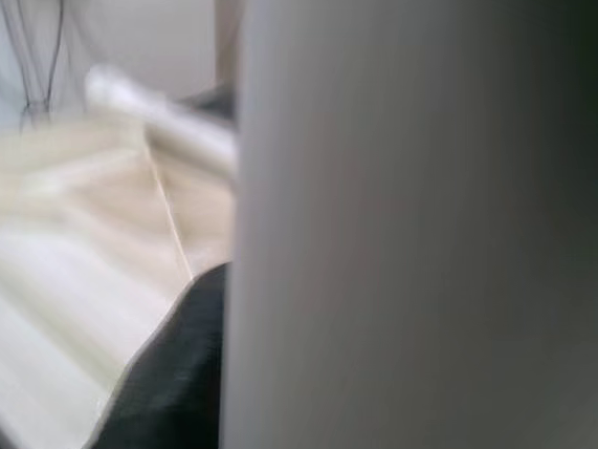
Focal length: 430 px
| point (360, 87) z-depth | 3.8 centimeters |
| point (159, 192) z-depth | 32.3 centimeters |
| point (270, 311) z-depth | 5.2 centimeters |
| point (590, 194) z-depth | 3.7 centimeters |
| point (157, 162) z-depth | 36.7 centimeters |
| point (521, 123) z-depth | 3.6 centimeters |
